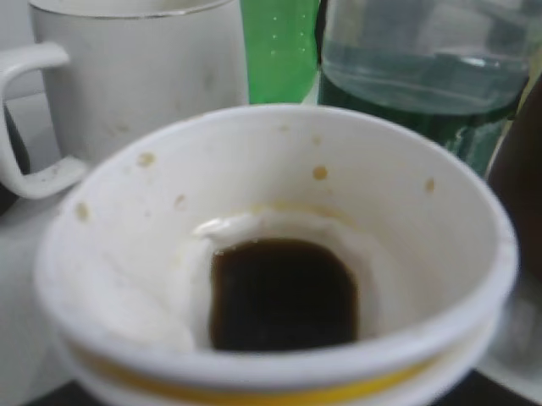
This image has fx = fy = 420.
Question: Tell me the distance from the viewpoint to the spot at 200,230. Tell me briefly.
Answer: The spot at 200,230 sits about 9.3 cm away.

Question: Check: the spot at 121,293 nearer than 13 cm to camera?
Answer: yep

Question: Camera-to-spot at 423,106 range? Tell me briefly.
Answer: 10.8 cm or so.

Question: Please tell me whether the spot at 469,31 or the spot at 43,133 is farther from the camera. Tell me briefly.
Answer: It's the spot at 43,133.

Question: Depth reading at the spot at 441,235? Tell me briefly.
Answer: Approximately 8.0 cm.

